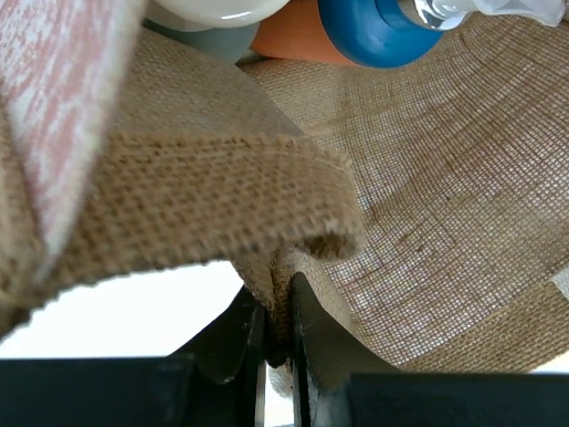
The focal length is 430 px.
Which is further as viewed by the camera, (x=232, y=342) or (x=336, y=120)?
(x=336, y=120)

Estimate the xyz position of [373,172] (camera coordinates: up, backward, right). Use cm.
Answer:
(2.6, -27.7, 5.7)

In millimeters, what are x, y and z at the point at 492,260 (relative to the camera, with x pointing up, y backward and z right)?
(-26, -236, 113)

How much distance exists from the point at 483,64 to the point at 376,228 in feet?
0.407

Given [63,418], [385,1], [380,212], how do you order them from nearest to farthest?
[63,418] < [385,1] < [380,212]

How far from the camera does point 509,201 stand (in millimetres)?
243

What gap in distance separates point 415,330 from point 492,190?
0.303ft

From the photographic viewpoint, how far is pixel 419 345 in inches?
8.94

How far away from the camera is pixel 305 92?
0.281 meters

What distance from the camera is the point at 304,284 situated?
13.0cm

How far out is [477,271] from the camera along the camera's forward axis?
23.5cm

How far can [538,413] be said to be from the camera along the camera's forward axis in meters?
0.031

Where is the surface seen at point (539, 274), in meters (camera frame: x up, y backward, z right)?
(-0.032, -0.223, 0.132)

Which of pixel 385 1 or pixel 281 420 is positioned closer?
pixel 385 1

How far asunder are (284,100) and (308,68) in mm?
25

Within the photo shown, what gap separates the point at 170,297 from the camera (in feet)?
1.037

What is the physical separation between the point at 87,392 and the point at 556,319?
0.777ft

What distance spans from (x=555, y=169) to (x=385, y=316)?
119 millimetres

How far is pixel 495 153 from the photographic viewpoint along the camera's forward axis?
10.07 inches

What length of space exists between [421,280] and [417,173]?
0.234 ft

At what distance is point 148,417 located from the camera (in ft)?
0.113

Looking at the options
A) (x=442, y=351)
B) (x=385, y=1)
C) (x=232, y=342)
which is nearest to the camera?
(x=232, y=342)

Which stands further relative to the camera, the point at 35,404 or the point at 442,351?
the point at 442,351
